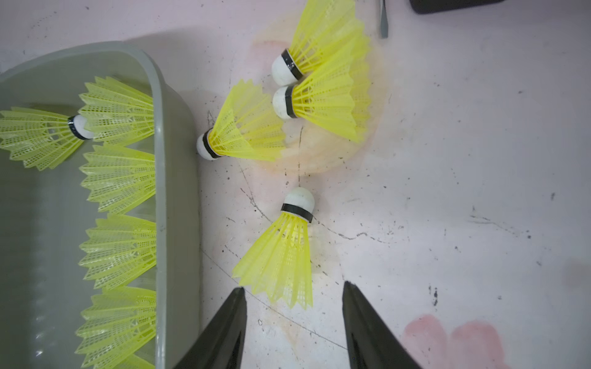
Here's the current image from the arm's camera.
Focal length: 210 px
For the fingers to point straight at the shuttlecock at (120, 171), how much horizontal and vertical travel is needed in centimeters? Count left and down as positive. +15.1, -1.5
Is the shallow grey plastic storage box at (48, 213) right of the gripper or left of it? left
Report the distance the shuttlecock at (120, 171) lies ahead of the fingertips along the gripper's heading. In centimeters, please. 10.0
How much reach is still needed along the approach axis to get level with the shallow grey plastic storage box at (48, 213) in centimeters? 14.8
